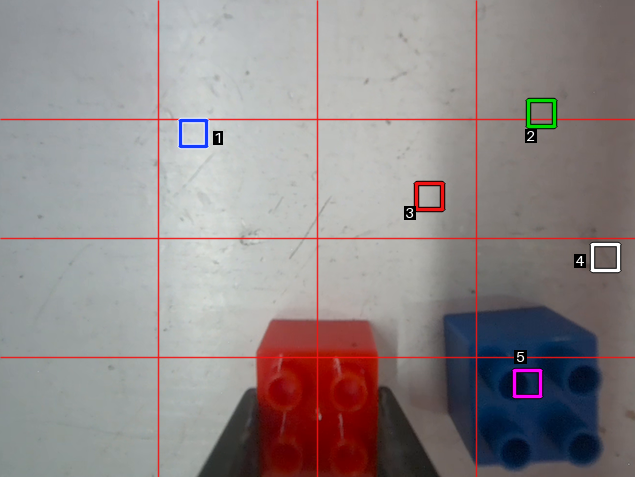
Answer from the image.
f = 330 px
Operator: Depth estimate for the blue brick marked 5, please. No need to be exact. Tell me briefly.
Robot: Around 8cm.
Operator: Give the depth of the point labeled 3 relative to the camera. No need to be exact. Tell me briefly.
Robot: Somewhere near 10cm.
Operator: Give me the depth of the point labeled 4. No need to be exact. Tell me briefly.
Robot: Looks like 10cm.
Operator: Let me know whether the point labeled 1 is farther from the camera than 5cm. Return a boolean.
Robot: true
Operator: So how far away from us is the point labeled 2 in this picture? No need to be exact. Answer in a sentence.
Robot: The depth is 9cm.
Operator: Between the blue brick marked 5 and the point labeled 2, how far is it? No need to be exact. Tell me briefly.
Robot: Roughly 7cm in a straight line.
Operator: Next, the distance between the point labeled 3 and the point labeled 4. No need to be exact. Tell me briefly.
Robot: Looks like 6cm.
